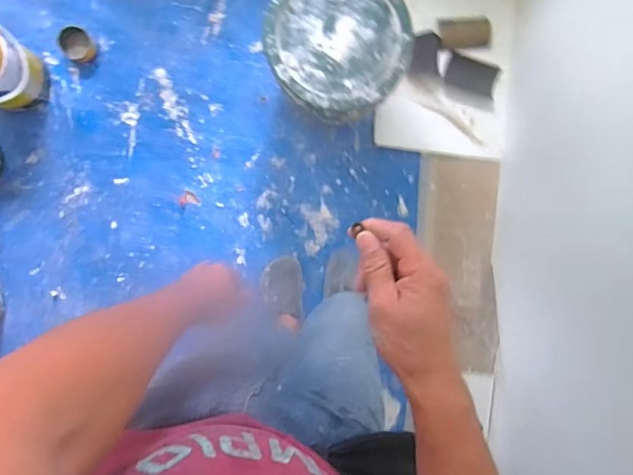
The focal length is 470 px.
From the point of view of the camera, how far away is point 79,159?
123.0 cm

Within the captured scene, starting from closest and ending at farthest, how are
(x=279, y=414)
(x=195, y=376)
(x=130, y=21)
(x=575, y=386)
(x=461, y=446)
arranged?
(x=461, y=446)
(x=279, y=414)
(x=195, y=376)
(x=575, y=386)
(x=130, y=21)

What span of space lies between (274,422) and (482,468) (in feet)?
0.804

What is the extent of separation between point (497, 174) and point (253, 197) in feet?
2.208

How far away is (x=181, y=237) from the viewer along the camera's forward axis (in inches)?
49.86

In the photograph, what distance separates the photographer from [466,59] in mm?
1250

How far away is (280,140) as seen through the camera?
1252 mm

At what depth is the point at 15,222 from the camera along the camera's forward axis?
4.047ft

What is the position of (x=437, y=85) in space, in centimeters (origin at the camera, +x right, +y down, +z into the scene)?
(32.6, -41.1, 125.1)

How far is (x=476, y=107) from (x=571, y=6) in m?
0.365

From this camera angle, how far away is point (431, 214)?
1.271m

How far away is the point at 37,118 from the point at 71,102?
0.097 metres

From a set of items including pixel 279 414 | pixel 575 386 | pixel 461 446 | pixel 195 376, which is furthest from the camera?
pixel 575 386

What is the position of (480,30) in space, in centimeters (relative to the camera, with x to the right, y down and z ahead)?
(44.0, -55.6, 123.1)

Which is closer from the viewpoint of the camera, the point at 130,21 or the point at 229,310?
the point at 229,310

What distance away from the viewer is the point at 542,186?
1.047 meters

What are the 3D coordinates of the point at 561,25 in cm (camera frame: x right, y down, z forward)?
(53.9, -46.7, 100.9)

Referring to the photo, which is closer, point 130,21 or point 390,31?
point 390,31

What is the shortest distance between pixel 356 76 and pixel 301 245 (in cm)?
48.7

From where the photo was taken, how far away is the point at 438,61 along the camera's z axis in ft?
4.106

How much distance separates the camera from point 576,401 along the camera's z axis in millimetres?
869

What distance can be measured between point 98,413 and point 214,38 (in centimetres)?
113.0

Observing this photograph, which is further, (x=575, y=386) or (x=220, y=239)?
(x=220, y=239)
